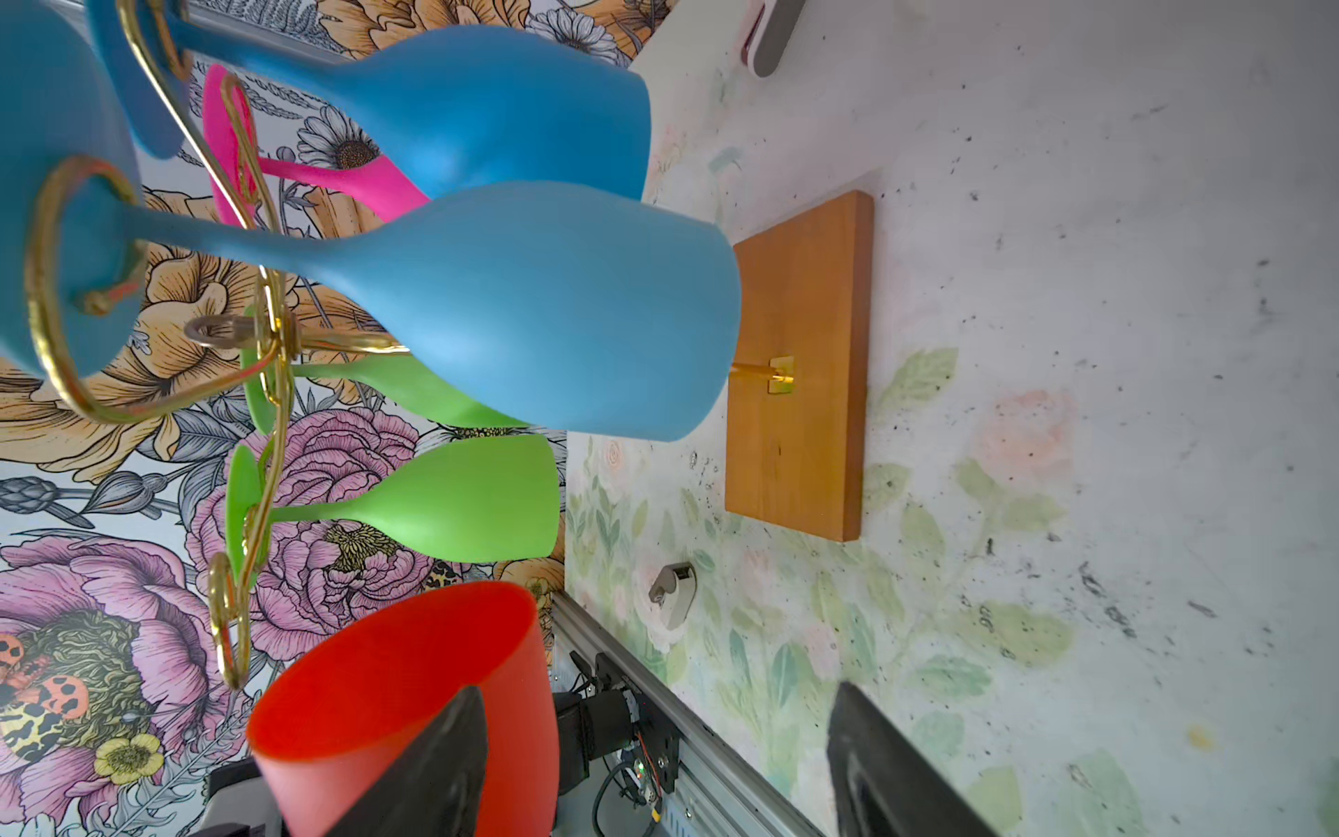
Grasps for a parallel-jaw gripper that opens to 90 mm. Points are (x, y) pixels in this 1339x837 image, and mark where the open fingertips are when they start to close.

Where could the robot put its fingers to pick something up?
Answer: [[667, 555], [695, 634]]

